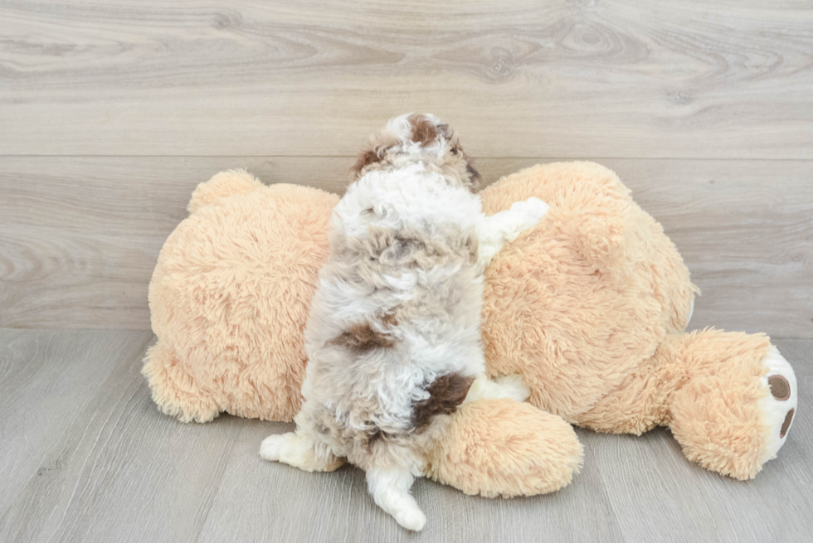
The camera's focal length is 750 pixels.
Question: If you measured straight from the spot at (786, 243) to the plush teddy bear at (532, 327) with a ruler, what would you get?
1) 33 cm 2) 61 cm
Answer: 1) 33 cm

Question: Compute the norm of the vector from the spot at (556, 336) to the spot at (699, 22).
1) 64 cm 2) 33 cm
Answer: 2) 33 cm

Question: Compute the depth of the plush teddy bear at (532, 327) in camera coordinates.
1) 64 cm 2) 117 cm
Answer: 1) 64 cm

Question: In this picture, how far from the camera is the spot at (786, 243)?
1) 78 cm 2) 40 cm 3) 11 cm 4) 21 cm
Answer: 1) 78 cm

